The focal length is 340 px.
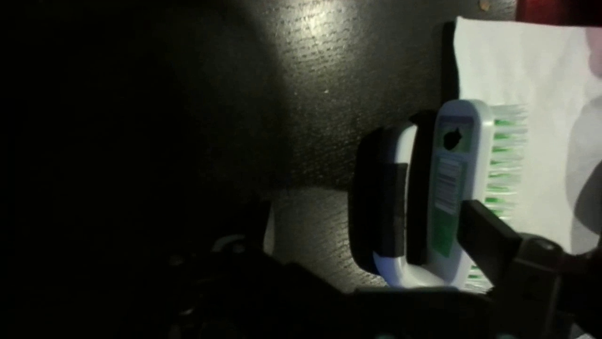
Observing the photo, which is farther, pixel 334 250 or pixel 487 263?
pixel 334 250

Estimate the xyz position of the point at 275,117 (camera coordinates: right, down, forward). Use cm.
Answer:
(-1.3, -2.5, 15.7)

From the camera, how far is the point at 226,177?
5.96 inches

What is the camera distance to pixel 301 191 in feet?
0.546

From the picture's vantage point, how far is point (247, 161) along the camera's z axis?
15.4 cm

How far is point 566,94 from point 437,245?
14.6 cm

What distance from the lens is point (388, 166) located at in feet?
0.557

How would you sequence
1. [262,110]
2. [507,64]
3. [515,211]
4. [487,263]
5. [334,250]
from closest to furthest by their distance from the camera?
[487,263] < [262,110] < [334,250] < [507,64] < [515,211]

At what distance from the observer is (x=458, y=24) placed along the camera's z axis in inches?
7.39

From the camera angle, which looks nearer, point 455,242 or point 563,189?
point 455,242

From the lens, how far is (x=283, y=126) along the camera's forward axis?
0.522 feet

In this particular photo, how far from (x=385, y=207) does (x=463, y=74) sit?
0.089 metres

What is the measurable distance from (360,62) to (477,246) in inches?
3.91

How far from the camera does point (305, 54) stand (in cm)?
15.9

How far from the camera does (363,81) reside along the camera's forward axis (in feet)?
0.566

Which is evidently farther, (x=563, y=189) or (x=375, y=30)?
(x=563, y=189)

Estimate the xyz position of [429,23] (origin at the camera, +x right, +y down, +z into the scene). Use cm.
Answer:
(6.7, -7.9, 18.4)

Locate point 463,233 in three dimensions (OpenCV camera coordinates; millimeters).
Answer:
(70, 27, 152)

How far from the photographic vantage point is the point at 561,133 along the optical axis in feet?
0.776

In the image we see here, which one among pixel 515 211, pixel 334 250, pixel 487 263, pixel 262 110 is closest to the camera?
pixel 487 263

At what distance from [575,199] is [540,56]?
0.371 ft

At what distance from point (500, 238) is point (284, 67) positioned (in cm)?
11.2
